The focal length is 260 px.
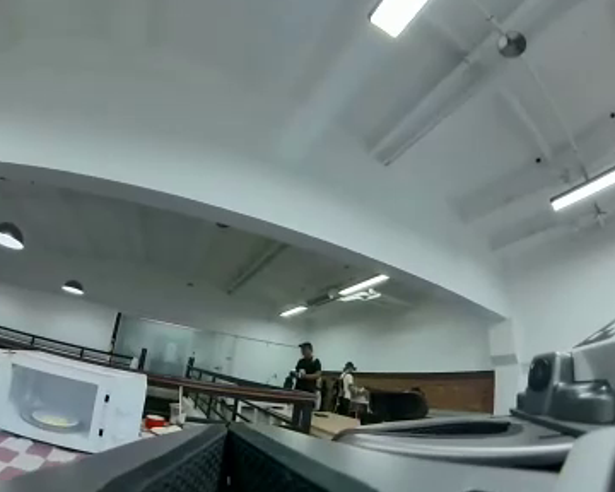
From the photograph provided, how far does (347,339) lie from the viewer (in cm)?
614.1

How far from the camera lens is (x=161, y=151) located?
5.570 ft

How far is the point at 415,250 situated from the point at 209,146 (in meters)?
2.182

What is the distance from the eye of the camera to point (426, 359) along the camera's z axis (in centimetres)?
469.2

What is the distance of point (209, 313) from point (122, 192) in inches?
204.88

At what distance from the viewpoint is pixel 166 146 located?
5.706 ft

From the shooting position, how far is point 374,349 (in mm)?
5540

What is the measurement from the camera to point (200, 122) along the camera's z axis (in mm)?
2008

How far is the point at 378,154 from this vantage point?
115.98 inches

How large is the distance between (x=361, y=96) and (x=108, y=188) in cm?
243.9

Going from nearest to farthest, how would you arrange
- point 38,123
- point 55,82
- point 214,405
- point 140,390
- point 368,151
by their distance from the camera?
point 140,390 < point 38,123 < point 55,82 < point 368,151 < point 214,405

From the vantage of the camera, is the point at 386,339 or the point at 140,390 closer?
the point at 140,390

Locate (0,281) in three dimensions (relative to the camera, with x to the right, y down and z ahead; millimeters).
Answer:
(-6764, 440, 3149)

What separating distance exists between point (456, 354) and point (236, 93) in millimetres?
5087

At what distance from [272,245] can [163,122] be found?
118.98 inches

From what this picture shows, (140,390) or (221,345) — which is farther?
(221,345)

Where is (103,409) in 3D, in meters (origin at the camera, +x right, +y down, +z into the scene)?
(-0.532, 0.440, 0.458)

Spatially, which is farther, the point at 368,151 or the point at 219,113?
the point at 368,151

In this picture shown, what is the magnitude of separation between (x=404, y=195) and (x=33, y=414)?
3426 mm

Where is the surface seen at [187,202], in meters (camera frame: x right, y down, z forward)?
(-0.806, -0.328, 1.661)

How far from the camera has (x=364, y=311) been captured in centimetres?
614.6

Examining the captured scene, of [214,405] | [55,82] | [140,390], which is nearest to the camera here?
[140,390]

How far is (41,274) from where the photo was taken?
3911 mm
